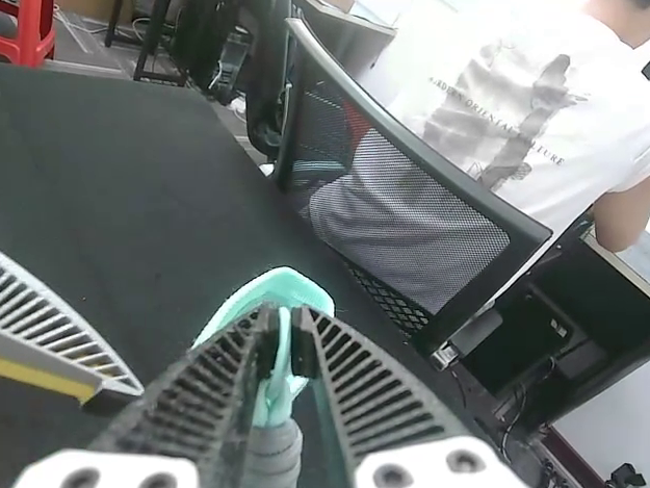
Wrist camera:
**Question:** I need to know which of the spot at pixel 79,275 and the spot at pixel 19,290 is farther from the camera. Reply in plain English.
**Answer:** It's the spot at pixel 79,275.

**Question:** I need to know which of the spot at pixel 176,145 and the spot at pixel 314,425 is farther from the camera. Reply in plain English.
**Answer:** It's the spot at pixel 176,145.

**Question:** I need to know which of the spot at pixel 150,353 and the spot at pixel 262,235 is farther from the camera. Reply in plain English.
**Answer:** It's the spot at pixel 262,235.

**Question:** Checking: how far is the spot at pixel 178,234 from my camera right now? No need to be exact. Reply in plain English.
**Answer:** The camera is 45 centimetres from the spot at pixel 178,234.

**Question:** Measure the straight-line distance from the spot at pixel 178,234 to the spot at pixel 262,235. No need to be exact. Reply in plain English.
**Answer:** Roughly 9 centimetres in a straight line.

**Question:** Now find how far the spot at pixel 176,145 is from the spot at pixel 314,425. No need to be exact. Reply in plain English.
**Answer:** Straight line: 34 centimetres.

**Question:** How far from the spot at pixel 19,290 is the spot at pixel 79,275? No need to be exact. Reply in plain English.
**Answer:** Around 27 centimetres.

